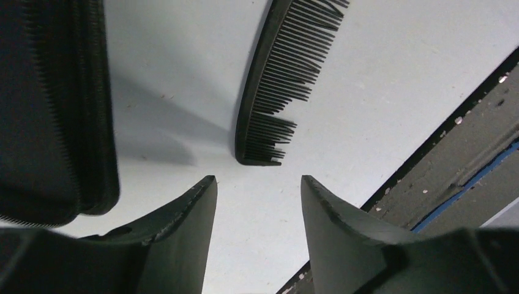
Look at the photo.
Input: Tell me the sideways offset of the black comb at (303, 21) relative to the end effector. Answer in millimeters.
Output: right by 22 millimeters
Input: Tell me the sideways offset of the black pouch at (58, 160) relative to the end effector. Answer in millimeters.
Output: left by 73 millimeters
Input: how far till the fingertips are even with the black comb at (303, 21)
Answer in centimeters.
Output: about 4.6 centimeters
